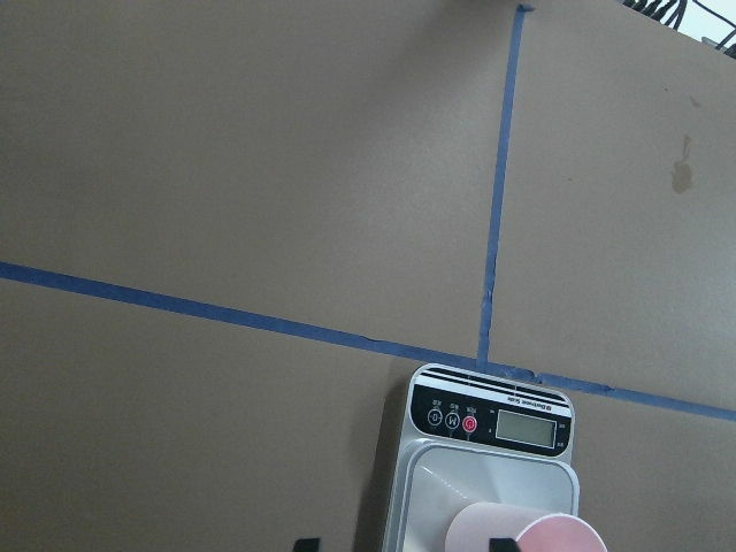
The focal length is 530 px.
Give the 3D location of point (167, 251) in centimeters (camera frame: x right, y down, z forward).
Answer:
(-13.7, -1.9, 36.3)

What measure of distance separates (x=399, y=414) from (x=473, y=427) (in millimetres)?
56

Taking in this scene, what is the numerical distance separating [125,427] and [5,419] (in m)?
0.067

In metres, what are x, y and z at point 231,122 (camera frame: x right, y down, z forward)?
(-0.101, -0.115, 0.393)

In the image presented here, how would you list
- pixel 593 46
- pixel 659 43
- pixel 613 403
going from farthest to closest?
pixel 659 43 → pixel 593 46 → pixel 613 403

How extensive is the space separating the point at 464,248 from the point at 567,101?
0.632ft

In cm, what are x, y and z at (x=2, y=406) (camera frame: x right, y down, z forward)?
(-21.8, 7.6, 31.7)

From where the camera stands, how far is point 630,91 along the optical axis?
0.542 meters

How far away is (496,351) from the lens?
440 mm

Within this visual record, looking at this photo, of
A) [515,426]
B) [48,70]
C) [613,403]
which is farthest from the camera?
[613,403]

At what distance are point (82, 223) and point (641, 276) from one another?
474 millimetres

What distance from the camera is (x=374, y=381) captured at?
15.73 inches

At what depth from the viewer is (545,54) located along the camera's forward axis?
510 millimetres

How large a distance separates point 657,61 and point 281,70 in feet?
1.334

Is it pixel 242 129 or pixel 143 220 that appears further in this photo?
pixel 242 129

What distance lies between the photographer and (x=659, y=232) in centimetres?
52.5

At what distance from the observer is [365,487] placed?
384 mm

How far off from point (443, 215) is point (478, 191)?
0.043 m

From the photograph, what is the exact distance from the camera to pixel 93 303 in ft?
1.124

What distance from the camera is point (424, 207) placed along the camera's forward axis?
438 millimetres

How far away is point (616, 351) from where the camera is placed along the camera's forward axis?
0.484 meters

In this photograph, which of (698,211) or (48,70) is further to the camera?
(698,211)

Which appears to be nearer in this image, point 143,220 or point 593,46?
point 143,220
